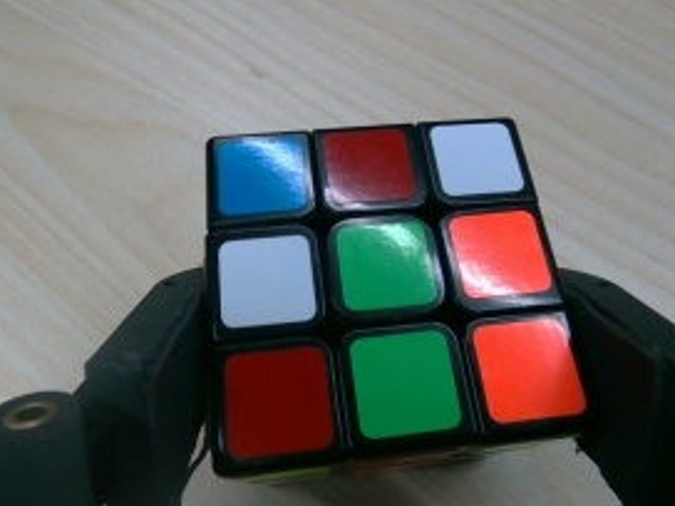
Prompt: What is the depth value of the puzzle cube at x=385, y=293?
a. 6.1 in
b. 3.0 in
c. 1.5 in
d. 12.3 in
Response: b

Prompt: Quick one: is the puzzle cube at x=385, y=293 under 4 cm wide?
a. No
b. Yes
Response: a

